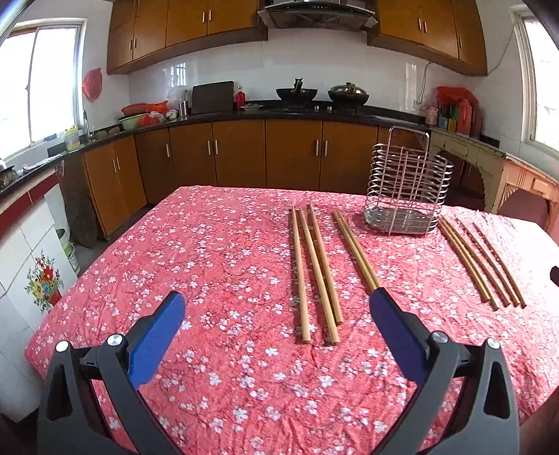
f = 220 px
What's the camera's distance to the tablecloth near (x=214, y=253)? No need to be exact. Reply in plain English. It's roughly 295 mm from the lens.
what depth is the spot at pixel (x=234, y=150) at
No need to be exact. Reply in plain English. Maybe 1481 mm.
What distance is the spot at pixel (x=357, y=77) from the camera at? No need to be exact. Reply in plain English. The depth is 1539 mm.
